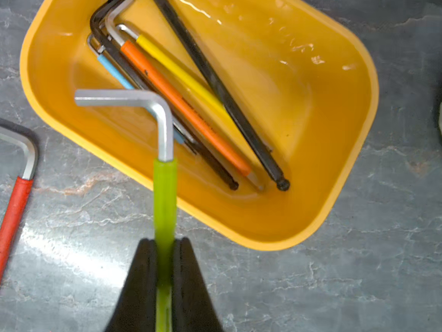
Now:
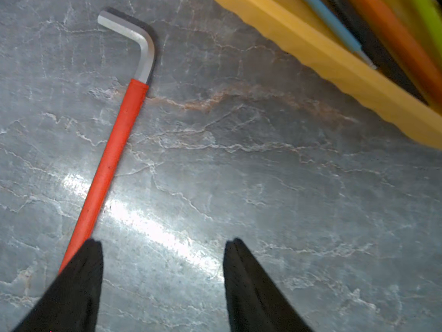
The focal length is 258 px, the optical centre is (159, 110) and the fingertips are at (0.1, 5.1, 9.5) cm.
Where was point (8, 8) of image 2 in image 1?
out of view
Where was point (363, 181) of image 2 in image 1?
[200, 236]
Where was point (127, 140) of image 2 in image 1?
[18, 226]
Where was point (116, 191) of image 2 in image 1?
[12, 269]
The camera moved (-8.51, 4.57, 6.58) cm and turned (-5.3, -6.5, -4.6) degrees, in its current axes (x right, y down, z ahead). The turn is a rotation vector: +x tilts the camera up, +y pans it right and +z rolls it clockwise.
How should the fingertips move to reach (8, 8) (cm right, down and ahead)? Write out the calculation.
Match in image 1: out of view, so can't triangulate
Estimated depth ≈ 20.3 cm
Right of the camera ≈ -11.9 cm
Down from the camera ≈ -7.5 cm
From the fingertips = (right, down, depth) - fingertips = (-11.9, -7.5, 20.3) - (0.1, 5.1, 9.5) = (-12.0, -12.6, 10.8) cm
If I closed now, would that point be between the fingertips? no
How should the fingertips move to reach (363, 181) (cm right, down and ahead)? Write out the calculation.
Match in image 1: (200, 236)
Lens distortion: small
Without the rotation = (200, 236) rotated by (5.3, 6.5, 4.6) degrees = (219, 214)
Parallax in x = 219 - 363 = -144 px
Pixels from centre = 219 - 159 = 60 px
Depth = (focal length · move right - pixels from centre · move ahead) / parallax = (258 · (-8.51) - 60 · 6.58) / (-144) = (-2195.58 - 394.8) / (-144) = -2590.38 / (-144) = 18.0 cm
Right of the camera ≈ 14.3 cm
Down from the camera ≈ 4.6 cm
From the fingertips = (right, down, depth) - fingertips = (14.3, 4.6, 18.0) - (0.1, 5.1, 9.5) = (14.2, -0.5, 8.5) cm
If I closed now, would that point be between the fingertips? no
